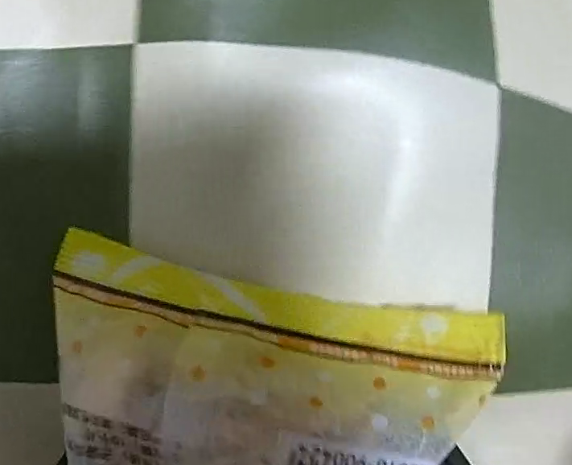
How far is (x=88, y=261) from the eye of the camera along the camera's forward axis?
0.253 ft

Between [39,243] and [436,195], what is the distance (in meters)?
0.069

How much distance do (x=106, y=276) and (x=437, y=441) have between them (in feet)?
0.212

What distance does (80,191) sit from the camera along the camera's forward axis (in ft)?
0.252

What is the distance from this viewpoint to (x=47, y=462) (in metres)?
0.076

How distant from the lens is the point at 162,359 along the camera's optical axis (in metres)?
0.078

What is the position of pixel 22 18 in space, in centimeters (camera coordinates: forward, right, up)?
(7.3, -4.5, 4.0)

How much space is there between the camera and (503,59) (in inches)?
3.40

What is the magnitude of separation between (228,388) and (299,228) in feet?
0.095

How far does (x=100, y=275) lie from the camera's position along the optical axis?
0.077 metres

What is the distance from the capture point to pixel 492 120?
0.086 meters

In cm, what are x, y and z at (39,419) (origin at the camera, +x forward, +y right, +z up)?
(7.6, -4.4, -3.2)

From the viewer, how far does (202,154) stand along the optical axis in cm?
7.9

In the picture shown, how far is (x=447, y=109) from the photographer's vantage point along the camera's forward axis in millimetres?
85

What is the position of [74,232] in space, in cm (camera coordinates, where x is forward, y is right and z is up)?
(7.7, -3.5, 0.1)

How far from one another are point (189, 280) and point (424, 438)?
0.162 ft

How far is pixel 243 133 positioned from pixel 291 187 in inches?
0.46

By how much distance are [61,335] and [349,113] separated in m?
0.061
